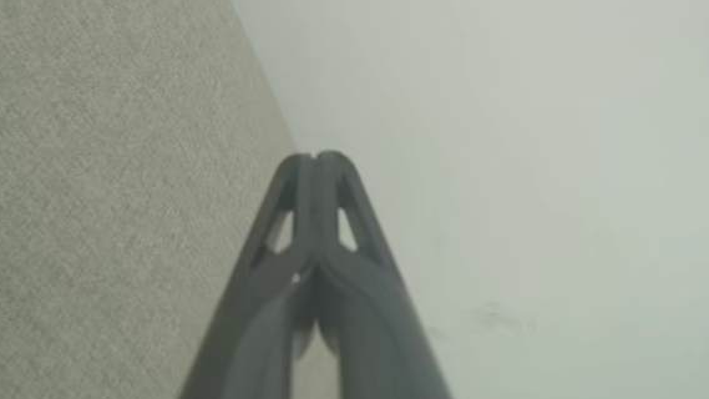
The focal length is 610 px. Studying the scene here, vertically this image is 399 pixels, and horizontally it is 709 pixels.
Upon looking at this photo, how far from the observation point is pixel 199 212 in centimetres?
29.8

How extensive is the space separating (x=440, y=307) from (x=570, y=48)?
449 millimetres

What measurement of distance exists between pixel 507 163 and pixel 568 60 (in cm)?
15.3

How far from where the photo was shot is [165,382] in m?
0.253

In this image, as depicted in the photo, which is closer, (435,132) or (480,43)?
(480,43)

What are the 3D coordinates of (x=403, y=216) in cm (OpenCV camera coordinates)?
(6.5, 2.1, 82.6)

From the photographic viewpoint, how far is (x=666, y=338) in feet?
3.139

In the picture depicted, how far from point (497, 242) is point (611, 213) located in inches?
5.88

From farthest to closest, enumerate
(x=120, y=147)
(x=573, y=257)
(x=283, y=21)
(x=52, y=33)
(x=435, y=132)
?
(x=573, y=257)
(x=435, y=132)
(x=283, y=21)
(x=120, y=147)
(x=52, y=33)

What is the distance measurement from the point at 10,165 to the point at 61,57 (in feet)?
0.165

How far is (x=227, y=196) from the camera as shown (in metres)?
0.331

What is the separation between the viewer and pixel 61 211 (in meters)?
0.210

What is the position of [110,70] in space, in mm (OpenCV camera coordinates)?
(-102, -54, 246)

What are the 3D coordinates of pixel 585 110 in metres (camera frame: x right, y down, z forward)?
(0.265, -0.103, 0.698)

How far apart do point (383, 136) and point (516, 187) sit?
0.185 metres

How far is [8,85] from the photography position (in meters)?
0.193

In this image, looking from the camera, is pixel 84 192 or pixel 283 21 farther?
pixel 283 21

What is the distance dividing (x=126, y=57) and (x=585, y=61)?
0.538 meters

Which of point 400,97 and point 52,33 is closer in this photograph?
point 52,33

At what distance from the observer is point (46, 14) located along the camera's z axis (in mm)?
214

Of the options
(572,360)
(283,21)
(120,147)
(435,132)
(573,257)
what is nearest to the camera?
(120,147)

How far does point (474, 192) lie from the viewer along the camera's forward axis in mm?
791

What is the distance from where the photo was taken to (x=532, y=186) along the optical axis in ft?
2.554
